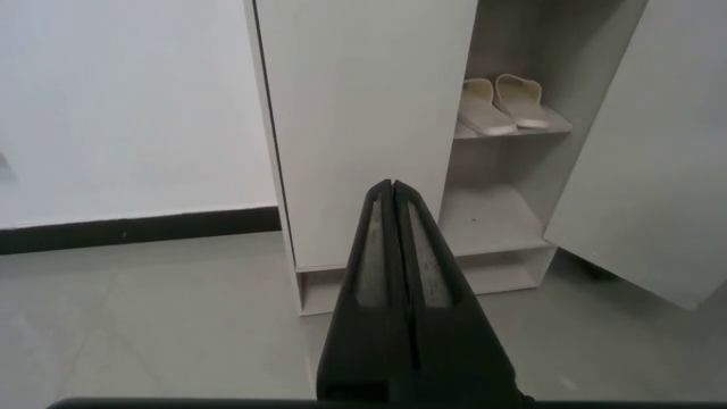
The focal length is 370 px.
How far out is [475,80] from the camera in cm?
68.3

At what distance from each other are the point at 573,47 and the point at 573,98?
0.286 feet

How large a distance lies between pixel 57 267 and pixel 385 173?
801 millimetres

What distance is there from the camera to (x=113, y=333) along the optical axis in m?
0.731

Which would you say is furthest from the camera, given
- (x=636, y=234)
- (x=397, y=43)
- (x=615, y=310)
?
(x=615, y=310)

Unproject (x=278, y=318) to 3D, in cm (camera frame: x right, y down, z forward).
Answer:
(-17.4, 23.1, 77.1)

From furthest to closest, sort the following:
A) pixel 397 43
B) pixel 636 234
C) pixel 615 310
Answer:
1. pixel 615 310
2. pixel 636 234
3. pixel 397 43

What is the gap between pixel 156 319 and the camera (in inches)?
29.67

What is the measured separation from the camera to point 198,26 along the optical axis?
666mm

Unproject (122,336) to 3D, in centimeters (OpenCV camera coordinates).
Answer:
(-47.8, 25.7, 72.8)

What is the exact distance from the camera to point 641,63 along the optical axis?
0.535 m

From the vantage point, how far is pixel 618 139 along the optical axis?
1.940 ft

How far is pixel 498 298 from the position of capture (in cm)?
79.8

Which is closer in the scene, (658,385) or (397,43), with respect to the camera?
(397,43)

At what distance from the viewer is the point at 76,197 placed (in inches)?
32.21

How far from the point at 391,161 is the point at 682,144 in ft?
1.408

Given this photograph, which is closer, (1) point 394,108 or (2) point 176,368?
(1) point 394,108

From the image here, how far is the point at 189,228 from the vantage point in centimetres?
90.8

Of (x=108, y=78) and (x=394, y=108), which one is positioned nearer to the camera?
(x=394, y=108)

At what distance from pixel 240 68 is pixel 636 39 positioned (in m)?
0.664

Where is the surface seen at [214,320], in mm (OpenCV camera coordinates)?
(-305, 233, 759)

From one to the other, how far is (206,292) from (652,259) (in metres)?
0.864

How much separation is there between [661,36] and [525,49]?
0.913 ft
